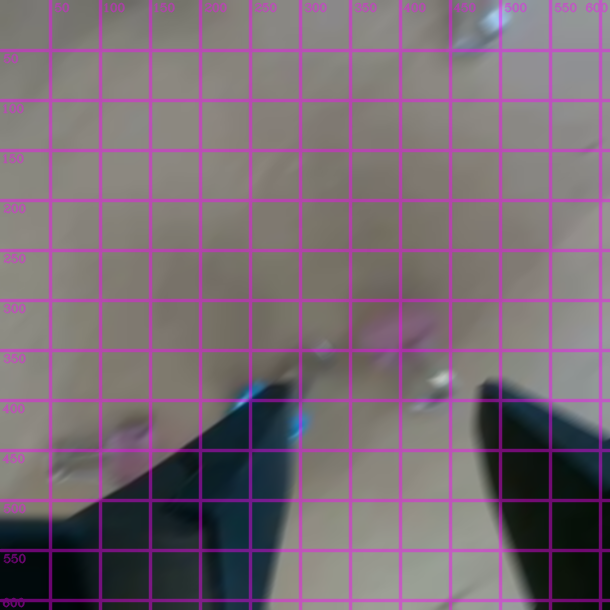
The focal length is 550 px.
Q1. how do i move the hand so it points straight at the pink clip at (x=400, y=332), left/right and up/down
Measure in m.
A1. 0.01 meters to the right / 0.01 meters up

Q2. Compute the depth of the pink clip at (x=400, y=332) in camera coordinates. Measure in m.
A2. 0.12 meters

